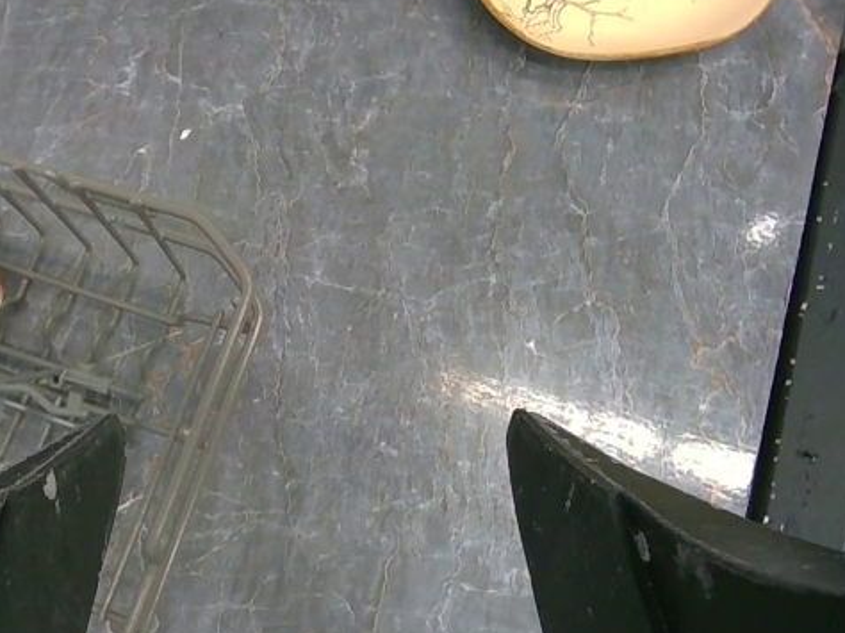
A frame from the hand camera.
<question>Suppose two copies of the dish rack at (131,316) slid sideways at the same speed in opposite directions. Which way, right or left, is the one that exits the photo last going?</question>
<answer>right</answer>
<question>To set a cup down as far from the dish rack at (131,316) as possible, which side of the image should it go on, left or right?</question>
<answer>right</answer>
